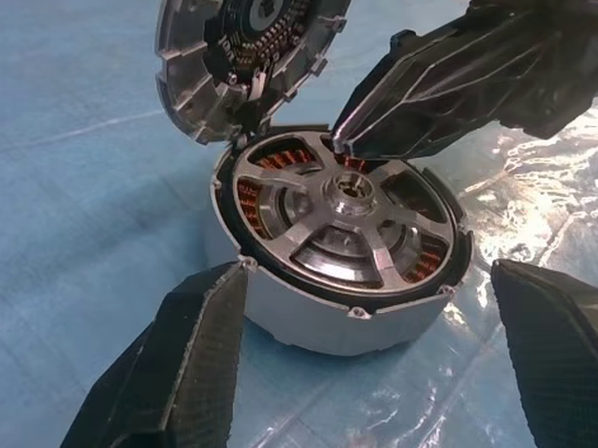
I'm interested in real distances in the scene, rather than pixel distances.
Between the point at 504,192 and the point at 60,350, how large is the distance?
228 mm

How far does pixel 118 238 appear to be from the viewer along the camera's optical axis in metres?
0.178

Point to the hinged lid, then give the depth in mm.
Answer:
(258,21), 146 mm

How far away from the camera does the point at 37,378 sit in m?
0.137

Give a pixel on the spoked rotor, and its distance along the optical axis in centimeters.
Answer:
(345, 218), 16.5 centimeters

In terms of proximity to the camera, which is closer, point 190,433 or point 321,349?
point 190,433

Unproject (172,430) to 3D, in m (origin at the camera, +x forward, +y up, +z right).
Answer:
(0.061, -0.026, -0.016)

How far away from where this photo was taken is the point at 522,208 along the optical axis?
266 mm

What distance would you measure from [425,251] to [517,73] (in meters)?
0.062

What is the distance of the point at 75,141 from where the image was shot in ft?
0.680

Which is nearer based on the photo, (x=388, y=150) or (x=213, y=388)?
(x=213, y=388)

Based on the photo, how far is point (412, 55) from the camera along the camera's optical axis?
0.139 metres

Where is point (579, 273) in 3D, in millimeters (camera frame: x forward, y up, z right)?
(241, -24, 139)

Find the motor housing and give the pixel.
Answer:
[340,245]

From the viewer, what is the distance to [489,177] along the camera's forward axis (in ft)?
0.916

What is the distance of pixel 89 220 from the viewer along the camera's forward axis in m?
0.180

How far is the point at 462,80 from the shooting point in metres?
0.134

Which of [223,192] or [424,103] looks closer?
[424,103]

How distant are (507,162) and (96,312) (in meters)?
0.242

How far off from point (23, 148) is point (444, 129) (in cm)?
15.9
